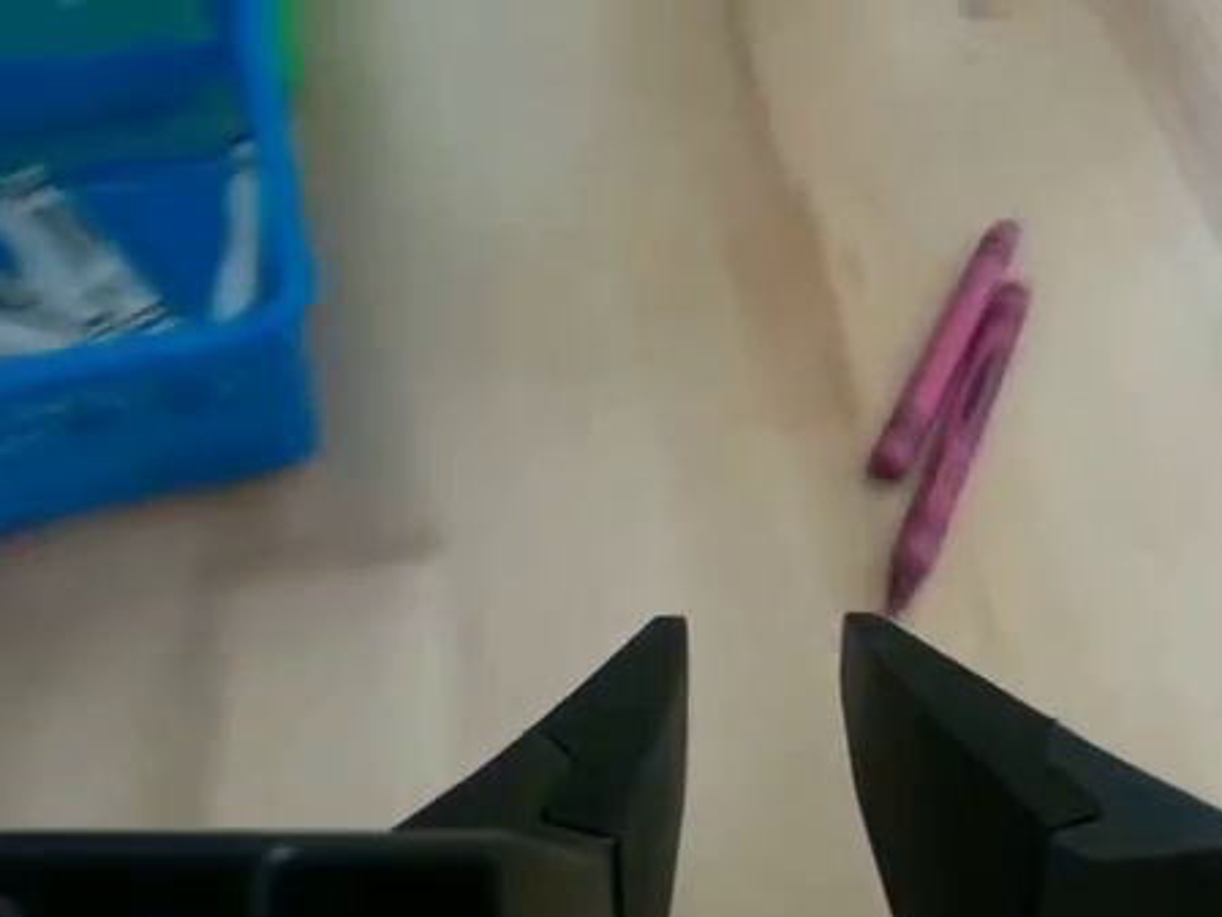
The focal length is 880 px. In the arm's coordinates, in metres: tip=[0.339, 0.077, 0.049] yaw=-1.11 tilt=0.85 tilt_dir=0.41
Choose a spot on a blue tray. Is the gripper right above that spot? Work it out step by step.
Blue tray: at (4, 444)
Going straight down, the gripper lands at: (733, 750)
Offset right in the image ≈ -0.120 m
Offset up in the image ≈ 0.037 m
Image right, in the arm's axes = (cos(yaw), sin(yaw)) = (cos(-1.11), sin(-1.11)) = (0.445, -0.896)
Image up, in the arm's axes = (-sin(yaw), cos(yaw)) = (0.896, 0.445)
Move = offset right × image right + offset up × image up = -0.120 × (0.445, -0.896) + 0.037 × (0.896, 0.445) = (-0.020, 0.124) m
Target = tip + move = (0.339, 0.077) + (-0.020, 0.124) = (0.319, 0.201) m
Distance to move = √((-0.020)² + 0.124²) = 0.126 m
Lined up (within 0.02 m)? 0.126 ≥ 0.02, so no
